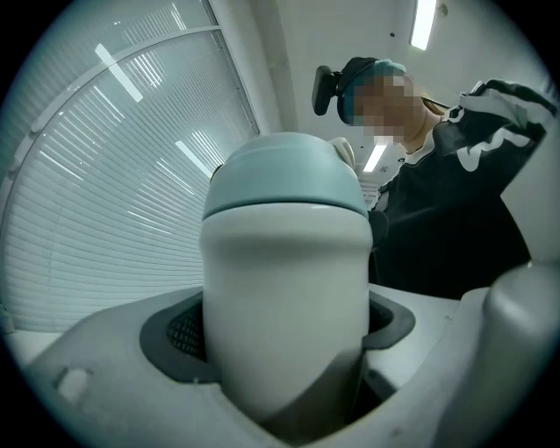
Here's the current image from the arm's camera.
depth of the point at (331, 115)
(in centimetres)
About 169.8 cm from the camera.
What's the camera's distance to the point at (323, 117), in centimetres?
The depth is 176.9 cm.
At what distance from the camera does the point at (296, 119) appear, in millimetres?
Depth: 1892 mm.
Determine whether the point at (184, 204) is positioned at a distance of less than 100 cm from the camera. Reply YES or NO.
YES
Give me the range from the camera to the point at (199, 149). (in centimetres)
About 57.0 cm from the camera.
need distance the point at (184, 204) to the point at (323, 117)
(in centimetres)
Around 237.1 cm, point to point.
